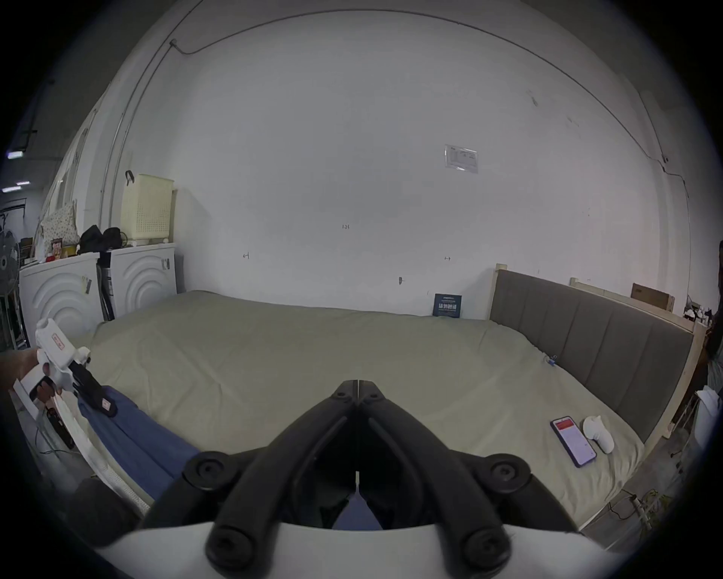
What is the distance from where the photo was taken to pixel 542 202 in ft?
3.47

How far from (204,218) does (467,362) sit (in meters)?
1.75

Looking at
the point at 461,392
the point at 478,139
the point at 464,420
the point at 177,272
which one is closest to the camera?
the point at 464,420

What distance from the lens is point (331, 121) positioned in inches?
41.46

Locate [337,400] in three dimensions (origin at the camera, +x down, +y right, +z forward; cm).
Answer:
(4.9, -1.1, 8.6)

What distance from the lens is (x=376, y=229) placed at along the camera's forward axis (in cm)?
117.6

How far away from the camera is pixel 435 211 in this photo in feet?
3.73

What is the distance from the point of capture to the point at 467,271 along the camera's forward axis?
1192 millimetres

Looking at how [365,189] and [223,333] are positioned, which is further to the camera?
[365,189]

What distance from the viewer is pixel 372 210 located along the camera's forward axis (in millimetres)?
1156

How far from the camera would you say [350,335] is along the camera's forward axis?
84.5 cm

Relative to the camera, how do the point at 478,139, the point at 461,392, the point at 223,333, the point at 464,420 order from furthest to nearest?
the point at 478,139
the point at 223,333
the point at 461,392
the point at 464,420

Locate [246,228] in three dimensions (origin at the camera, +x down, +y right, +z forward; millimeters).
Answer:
(-393, -731, 1203)

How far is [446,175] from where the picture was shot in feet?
3.57

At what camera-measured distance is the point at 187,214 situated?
119.5cm

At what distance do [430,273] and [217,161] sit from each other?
1.64 metres

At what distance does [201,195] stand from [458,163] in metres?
1.75

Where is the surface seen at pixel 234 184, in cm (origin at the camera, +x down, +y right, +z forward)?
(-70.0, -84.4, 114.8)

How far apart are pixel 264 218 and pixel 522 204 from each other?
65.46 inches

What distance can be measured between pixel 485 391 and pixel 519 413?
0.401 ft

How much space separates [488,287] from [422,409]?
1044 millimetres

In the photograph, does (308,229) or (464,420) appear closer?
(464,420)
